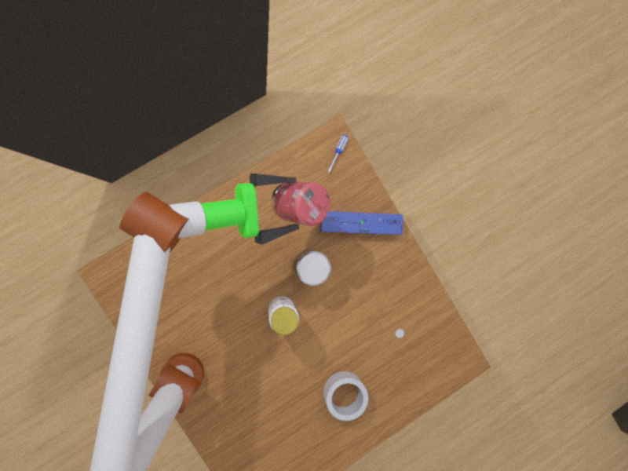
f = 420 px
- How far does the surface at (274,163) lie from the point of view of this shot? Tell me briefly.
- It's 99.2 centimetres away.
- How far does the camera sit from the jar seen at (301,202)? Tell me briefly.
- Roughly 74.9 centimetres.
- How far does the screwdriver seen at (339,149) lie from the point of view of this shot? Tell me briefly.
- That's 99.5 centimetres.
